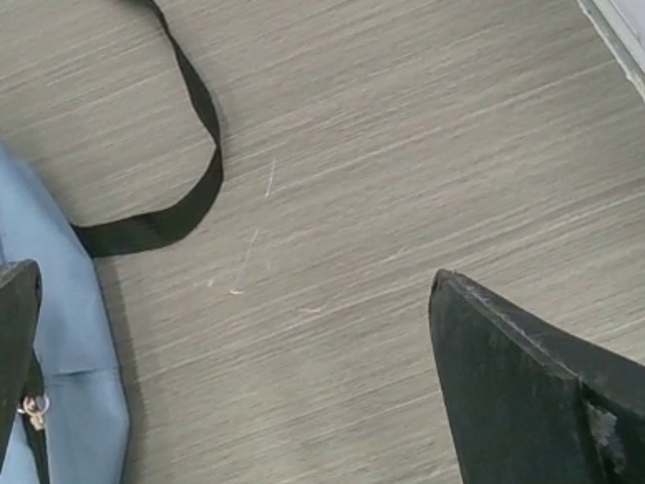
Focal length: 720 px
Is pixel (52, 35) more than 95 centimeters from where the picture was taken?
no
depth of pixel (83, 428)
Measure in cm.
roughly 38.0 centimeters
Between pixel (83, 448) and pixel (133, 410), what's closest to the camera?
pixel (83, 448)
